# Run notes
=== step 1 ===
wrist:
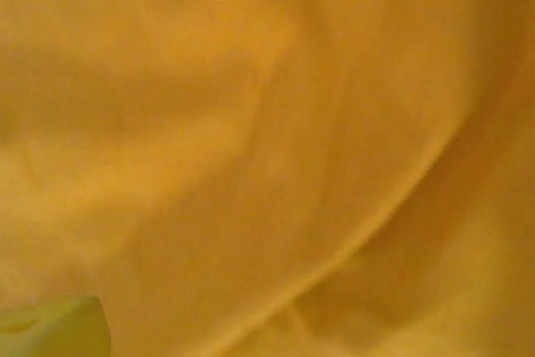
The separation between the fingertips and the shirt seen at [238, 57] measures 16.1 cm.
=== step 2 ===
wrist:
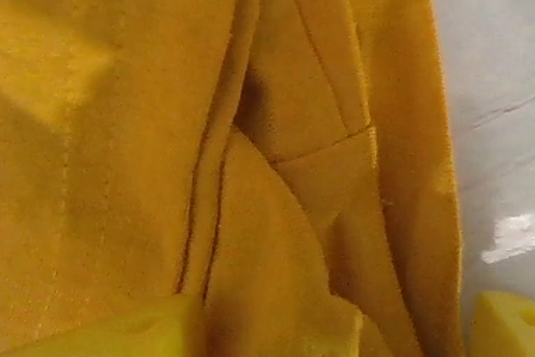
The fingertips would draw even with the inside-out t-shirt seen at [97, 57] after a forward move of 2.6 cm.
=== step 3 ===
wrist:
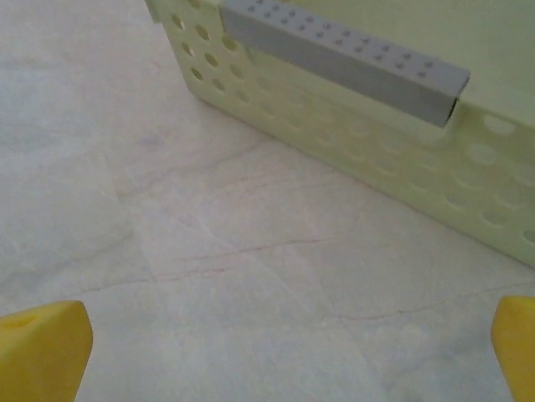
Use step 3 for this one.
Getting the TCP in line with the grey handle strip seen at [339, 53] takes 1.4 cm to the right and 5.1 cm up.
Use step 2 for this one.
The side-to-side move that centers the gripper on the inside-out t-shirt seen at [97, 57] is 4.3 cm to the left.
